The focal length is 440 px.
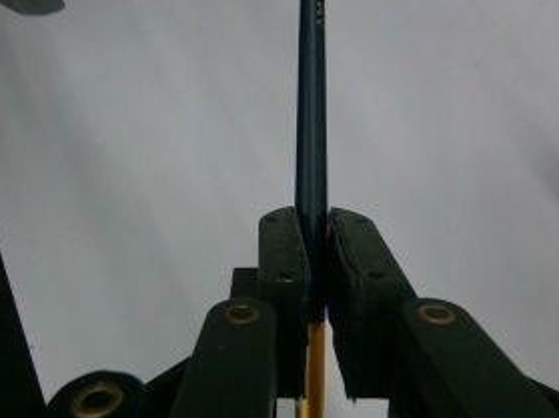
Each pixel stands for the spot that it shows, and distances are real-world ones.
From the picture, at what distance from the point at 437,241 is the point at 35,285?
21.1cm

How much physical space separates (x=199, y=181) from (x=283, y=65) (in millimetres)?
84

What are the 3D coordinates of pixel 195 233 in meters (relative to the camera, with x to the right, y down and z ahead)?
(-0.044, 0.013, 0.229)

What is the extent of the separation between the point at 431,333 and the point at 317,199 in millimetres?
34

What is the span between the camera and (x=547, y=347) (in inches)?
7.78

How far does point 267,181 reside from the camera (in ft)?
0.768

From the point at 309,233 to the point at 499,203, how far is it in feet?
0.551

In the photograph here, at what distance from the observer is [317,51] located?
3.50 inches

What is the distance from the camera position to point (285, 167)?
0.235 meters

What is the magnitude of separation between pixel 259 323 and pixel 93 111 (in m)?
0.233

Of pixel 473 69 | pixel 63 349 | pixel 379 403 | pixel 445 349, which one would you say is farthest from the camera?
pixel 473 69

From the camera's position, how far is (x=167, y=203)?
0.236 metres

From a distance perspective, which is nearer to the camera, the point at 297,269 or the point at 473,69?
the point at 297,269

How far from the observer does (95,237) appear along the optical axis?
0.769 ft

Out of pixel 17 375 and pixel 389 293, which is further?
pixel 17 375

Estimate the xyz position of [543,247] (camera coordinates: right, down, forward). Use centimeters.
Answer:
(12.8, 1.8, 21.0)

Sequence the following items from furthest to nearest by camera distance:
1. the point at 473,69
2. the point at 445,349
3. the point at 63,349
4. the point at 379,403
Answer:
the point at 473,69 → the point at 63,349 → the point at 379,403 → the point at 445,349

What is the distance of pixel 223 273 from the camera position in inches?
8.72

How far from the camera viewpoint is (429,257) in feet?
0.704

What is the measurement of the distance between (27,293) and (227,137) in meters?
0.137

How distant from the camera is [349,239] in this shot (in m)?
0.083

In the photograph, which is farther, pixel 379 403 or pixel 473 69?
pixel 473 69

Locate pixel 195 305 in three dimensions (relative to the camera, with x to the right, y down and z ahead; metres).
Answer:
(-0.042, 0.049, 0.219)
